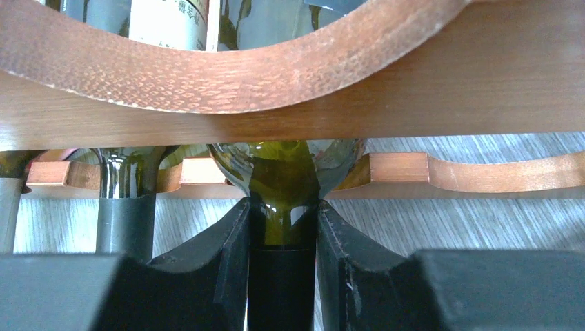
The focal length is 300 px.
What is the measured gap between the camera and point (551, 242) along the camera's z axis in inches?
6.21

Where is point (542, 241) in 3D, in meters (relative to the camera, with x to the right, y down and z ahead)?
(0.136, 0.039, 0.158)

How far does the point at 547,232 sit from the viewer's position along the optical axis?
0.521 feet

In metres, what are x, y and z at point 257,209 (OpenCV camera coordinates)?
(-0.012, 0.016, 0.119)

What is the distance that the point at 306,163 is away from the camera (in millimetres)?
108

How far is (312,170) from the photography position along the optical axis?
111 millimetres

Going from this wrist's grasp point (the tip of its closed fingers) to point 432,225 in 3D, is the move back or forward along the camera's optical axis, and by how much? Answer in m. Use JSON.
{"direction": "forward", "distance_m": 0.020}

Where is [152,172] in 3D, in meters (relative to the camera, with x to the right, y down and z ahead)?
(-0.075, 0.002, 0.162)

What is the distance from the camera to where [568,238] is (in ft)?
0.514

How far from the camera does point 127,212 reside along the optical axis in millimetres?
153

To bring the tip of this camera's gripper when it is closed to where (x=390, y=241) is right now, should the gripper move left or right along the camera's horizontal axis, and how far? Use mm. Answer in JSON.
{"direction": "right", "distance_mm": 62}

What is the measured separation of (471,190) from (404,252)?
4.9 cm

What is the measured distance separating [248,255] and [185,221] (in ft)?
0.296

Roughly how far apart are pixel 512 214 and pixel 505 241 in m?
0.016

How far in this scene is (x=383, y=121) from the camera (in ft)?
0.241

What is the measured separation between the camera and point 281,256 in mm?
114

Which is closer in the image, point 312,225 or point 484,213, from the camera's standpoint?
point 312,225

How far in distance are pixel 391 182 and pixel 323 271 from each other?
0.058m

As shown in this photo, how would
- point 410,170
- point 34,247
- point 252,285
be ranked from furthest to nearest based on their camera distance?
point 34,247, point 410,170, point 252,285

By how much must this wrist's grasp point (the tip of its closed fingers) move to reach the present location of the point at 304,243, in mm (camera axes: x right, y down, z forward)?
(9, 11, -31)

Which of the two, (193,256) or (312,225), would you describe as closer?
(193,256)

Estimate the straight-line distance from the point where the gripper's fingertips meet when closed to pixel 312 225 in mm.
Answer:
30

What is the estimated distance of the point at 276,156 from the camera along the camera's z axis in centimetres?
10.6

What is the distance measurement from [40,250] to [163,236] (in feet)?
0.313

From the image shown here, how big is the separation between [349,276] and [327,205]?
0.234ft

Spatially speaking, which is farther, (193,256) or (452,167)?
(452,167)

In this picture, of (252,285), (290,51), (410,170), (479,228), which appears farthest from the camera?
(479,228)
